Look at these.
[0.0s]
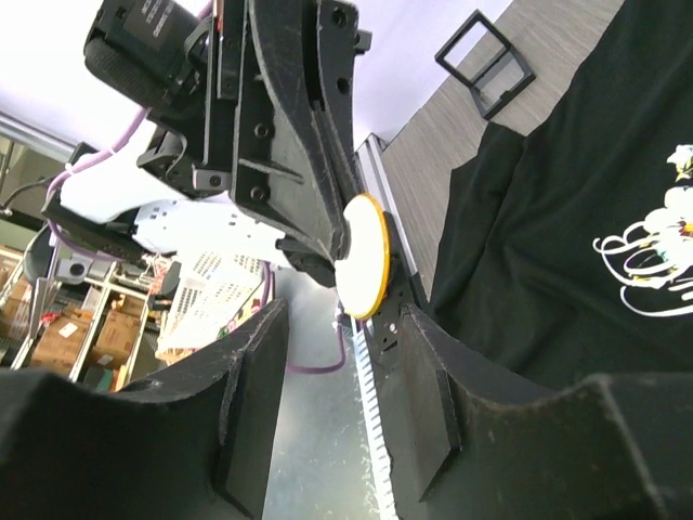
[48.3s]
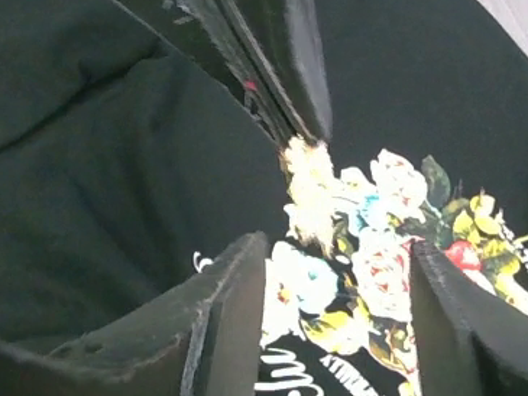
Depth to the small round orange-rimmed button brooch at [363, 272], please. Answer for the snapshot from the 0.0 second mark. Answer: 140 millimeters
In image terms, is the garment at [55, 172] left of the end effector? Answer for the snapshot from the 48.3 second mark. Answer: yes
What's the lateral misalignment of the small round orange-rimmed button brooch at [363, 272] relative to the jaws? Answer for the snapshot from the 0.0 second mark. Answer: 8 millimeters to the right
